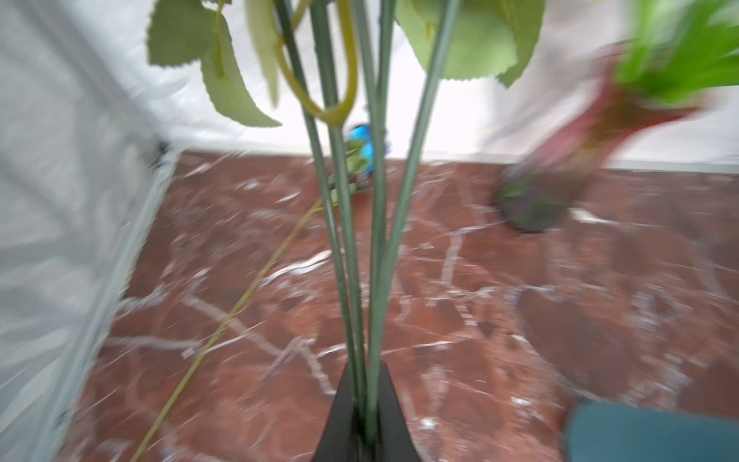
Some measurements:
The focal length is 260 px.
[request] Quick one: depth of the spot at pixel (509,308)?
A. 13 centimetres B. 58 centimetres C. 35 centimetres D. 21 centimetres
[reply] C
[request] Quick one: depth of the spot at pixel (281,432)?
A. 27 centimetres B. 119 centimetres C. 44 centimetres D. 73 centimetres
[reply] A
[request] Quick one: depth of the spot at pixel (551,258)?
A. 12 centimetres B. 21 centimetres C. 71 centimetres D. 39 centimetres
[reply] D
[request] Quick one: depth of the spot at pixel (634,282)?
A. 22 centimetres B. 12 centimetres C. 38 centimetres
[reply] C
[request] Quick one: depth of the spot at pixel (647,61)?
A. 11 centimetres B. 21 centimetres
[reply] B
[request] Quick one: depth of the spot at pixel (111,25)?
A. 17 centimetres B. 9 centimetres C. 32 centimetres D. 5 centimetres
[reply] C
